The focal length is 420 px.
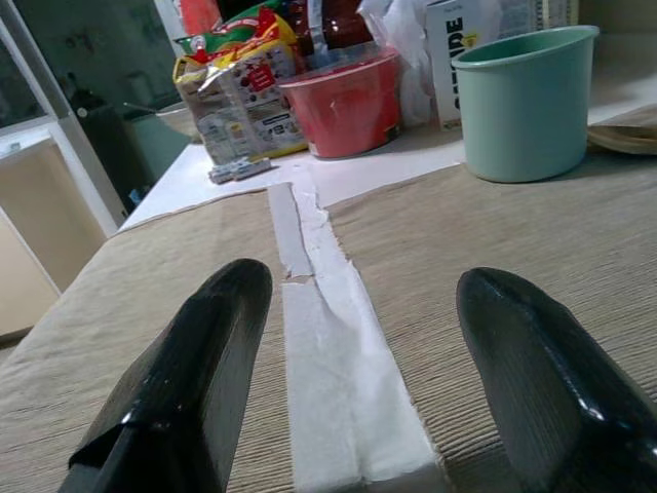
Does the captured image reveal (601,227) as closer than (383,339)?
No

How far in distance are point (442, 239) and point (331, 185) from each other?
0.500ft

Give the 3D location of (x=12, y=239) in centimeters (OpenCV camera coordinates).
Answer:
(-113.1, -2.2, 142.8)

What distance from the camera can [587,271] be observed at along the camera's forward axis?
0.174 m

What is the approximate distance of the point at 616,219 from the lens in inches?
7.92

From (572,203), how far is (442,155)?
0.138 m

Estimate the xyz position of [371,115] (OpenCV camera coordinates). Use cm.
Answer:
(3.5, -12.5, 39.4)

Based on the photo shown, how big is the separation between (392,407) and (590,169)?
206 mm

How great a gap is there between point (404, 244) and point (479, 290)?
0.477 ft

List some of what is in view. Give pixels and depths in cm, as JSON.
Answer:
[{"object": "bare white strip", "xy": [334, 340], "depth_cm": 18.2}]

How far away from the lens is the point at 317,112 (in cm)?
39.5

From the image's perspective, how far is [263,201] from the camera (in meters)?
0.364

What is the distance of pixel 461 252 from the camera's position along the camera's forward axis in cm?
21.4

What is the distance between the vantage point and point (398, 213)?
10.81 inches

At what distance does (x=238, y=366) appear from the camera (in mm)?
81

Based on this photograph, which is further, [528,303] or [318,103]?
[318,103]

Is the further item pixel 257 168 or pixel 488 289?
pixel 257 168

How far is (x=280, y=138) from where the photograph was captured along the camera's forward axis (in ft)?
1.566
